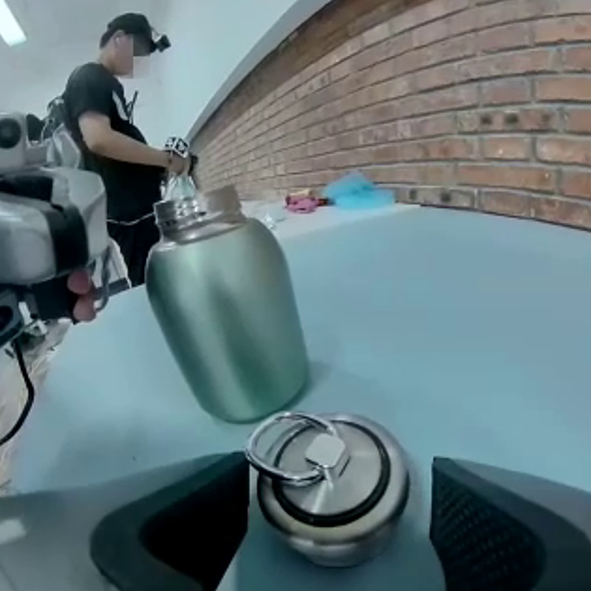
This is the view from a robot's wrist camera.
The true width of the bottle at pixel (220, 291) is 2.8 in.
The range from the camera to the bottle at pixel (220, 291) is 4.9 in.
